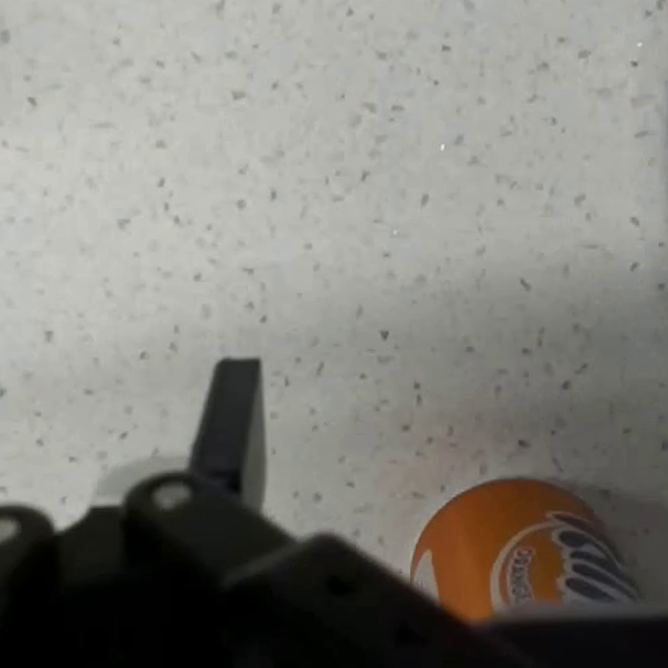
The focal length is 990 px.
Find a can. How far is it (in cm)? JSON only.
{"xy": [517, 551], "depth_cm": 23.6}
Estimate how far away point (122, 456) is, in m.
0.266
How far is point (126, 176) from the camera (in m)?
0.249
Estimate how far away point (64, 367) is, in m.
0.260
